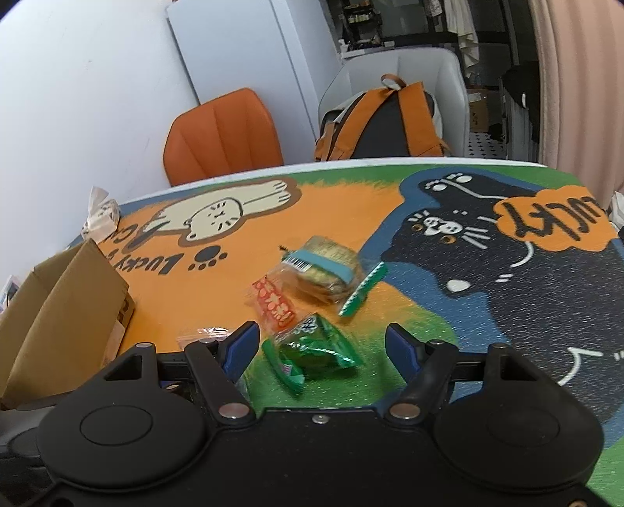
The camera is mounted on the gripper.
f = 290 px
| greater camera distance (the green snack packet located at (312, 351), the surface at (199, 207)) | the surface at (199, 207) |
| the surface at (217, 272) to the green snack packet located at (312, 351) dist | 18.4 cm |
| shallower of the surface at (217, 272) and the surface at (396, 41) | the surface at (217, 272) |
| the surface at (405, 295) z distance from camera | 21.1 cm |
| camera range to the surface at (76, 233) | 70.2 cm |
